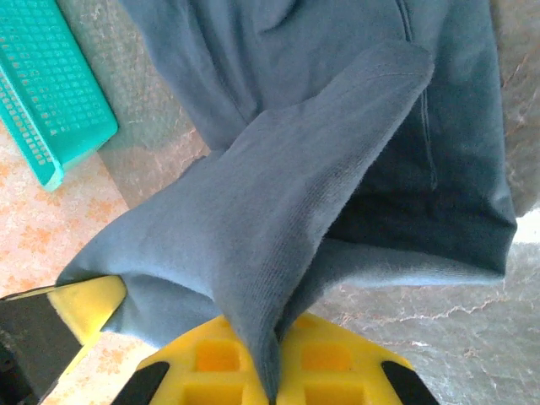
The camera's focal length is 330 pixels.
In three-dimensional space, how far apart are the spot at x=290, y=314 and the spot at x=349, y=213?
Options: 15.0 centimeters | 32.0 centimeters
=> 15.0 centimeters
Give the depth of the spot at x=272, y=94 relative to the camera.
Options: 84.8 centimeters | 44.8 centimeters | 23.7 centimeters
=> 23.7 centimeters
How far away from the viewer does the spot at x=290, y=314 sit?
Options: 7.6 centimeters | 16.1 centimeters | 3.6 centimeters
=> 7.6 centimeters
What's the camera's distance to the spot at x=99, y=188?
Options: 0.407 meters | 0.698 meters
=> 0.698 meters
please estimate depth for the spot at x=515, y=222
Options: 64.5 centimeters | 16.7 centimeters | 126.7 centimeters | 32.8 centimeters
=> 16.7 centimeters
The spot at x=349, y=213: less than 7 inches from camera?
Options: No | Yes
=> No
